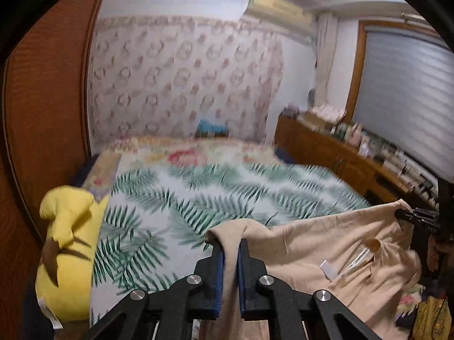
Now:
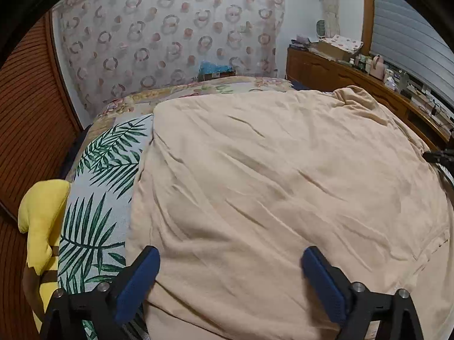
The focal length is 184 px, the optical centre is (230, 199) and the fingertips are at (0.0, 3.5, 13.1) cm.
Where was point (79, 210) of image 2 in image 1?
[118, 211]
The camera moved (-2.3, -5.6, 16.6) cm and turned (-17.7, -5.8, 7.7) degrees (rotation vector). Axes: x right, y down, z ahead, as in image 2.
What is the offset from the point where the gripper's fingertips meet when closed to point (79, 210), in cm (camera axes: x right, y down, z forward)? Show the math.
Same point in image 1: (118, 211)
Lens distortion: too large to triangulate
Estimated depth ≈ 13.8 cm
Right of the camera ≈ -15.2 cm
Down from the camera ≈ 1.1 cm
Offset = (right, down, depth) − fingertips = (-15.2, 1.1, 13.8) − (0.0, 3.5, 13.1) = (-15.2, -2.4, 0.7) cm
Between the fingers? no
